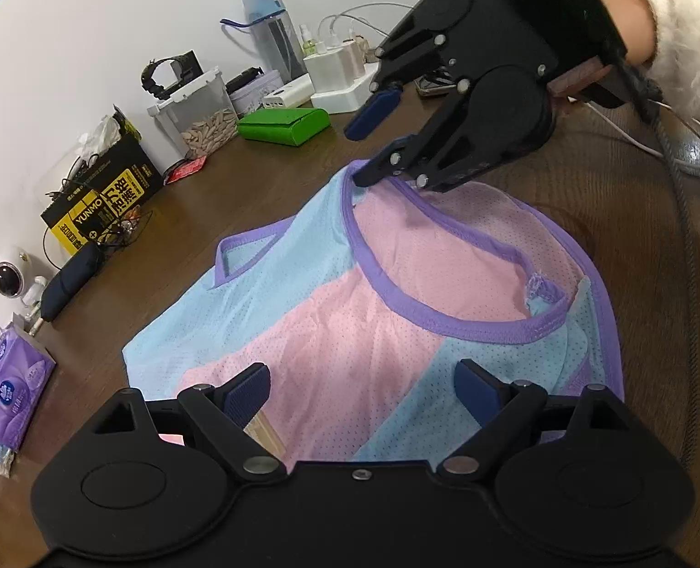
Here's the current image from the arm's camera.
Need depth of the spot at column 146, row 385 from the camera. 20.1 cm
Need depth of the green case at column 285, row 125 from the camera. 37.3 cm
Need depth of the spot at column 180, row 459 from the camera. 5.6 cm
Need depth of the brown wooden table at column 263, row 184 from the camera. 34.7 cm
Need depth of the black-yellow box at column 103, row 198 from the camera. 40.0 cm
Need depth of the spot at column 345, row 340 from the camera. 18.3 cm
